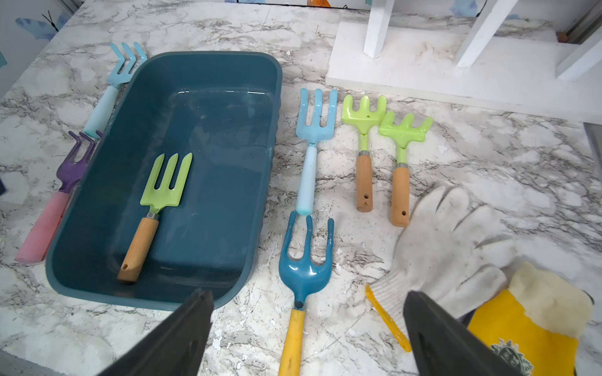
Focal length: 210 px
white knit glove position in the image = <446, 247>
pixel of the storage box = <211, 146>
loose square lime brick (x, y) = No loose square lime brick in view
